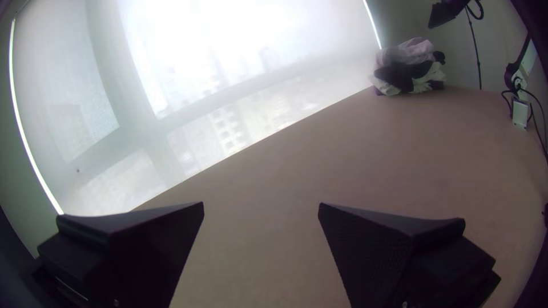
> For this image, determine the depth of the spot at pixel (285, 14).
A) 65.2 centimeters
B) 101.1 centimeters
A
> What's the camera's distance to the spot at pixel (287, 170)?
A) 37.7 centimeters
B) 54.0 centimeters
A
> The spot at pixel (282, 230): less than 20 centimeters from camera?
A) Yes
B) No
B
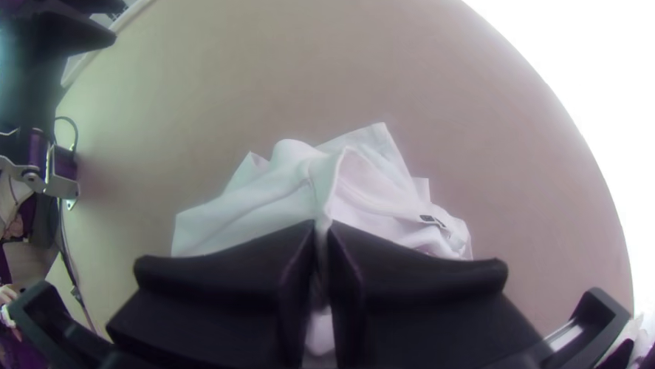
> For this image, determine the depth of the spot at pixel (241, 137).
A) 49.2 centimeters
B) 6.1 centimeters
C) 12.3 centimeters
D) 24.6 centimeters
D
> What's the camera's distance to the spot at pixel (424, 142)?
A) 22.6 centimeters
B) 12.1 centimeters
A
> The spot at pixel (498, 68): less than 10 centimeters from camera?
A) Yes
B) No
B
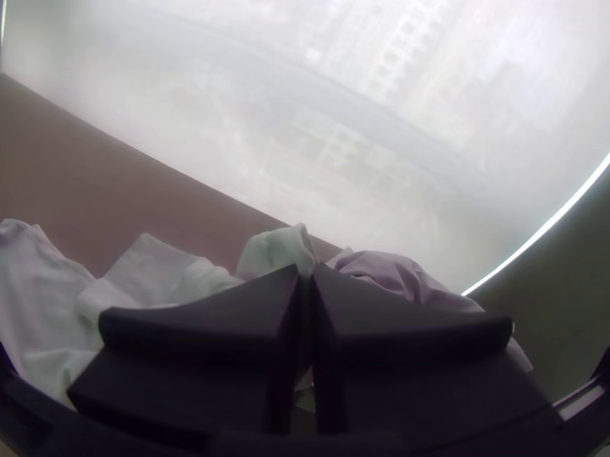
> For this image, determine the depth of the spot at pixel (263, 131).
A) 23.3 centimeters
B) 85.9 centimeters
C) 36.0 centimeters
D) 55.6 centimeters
D
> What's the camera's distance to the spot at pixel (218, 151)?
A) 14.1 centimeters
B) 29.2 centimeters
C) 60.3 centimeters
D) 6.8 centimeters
C
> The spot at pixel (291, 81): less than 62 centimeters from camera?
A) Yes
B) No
A
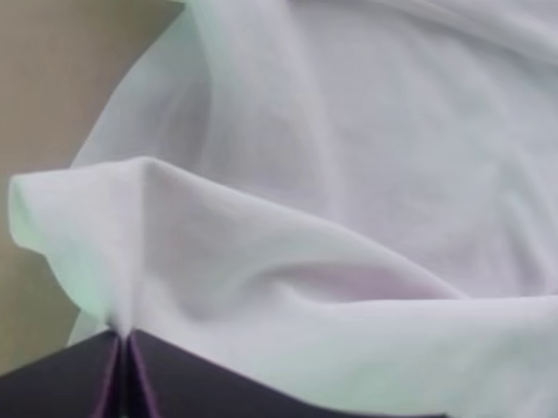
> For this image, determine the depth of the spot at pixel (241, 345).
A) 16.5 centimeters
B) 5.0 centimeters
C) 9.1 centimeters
A
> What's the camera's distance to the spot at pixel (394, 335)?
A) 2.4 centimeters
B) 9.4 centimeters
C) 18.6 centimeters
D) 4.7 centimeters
C
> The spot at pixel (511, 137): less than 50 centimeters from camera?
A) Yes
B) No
A
